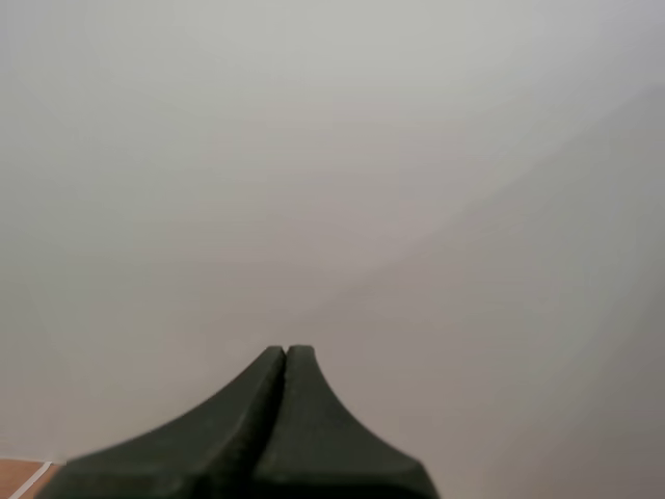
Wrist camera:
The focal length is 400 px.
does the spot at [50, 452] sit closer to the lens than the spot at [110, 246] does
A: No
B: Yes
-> A
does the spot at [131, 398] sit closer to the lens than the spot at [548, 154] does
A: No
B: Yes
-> A
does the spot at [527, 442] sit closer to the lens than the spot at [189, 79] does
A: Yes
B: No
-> B
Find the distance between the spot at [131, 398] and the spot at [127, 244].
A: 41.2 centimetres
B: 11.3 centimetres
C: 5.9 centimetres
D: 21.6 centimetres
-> D
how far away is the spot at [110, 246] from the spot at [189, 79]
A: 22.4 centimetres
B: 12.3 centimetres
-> A
